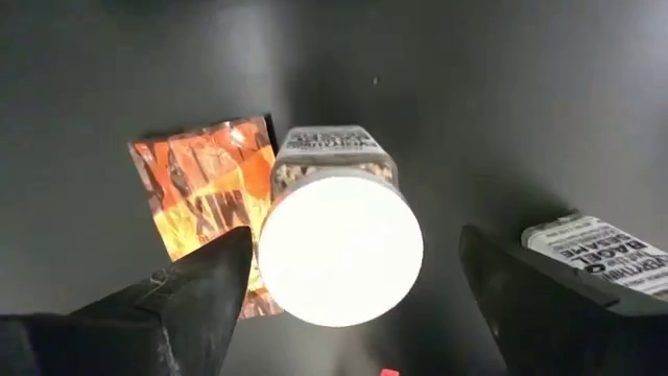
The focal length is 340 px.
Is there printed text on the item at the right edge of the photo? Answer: Yes, there is dark printed text on it.
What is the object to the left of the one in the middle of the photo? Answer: A shiny orange packet
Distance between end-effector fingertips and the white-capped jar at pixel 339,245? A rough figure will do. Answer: ~2 centimetres
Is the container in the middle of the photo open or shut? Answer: It is shut, with its lid on.
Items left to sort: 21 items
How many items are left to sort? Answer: 21 items
